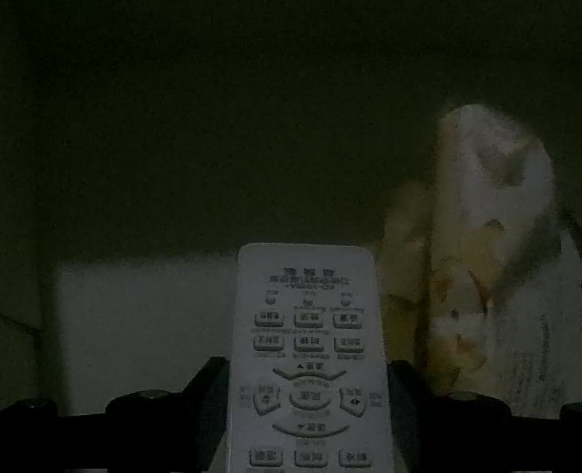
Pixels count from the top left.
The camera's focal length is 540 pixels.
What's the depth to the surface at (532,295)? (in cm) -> 17.5 centimetres.
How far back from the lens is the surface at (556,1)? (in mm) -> 214 millimetres.
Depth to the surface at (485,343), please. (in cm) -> 15.2 centimetres.
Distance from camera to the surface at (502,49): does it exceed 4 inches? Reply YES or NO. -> YES.
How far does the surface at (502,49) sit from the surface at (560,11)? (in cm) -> 3.8 centimetres.
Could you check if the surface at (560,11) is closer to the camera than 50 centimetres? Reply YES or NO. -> YES.
